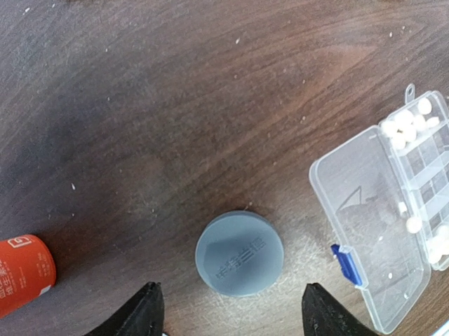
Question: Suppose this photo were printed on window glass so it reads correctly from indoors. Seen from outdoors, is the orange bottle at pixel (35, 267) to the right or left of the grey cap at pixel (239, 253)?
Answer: right

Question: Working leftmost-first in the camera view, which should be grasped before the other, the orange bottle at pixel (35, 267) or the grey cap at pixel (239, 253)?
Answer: the orange bottle

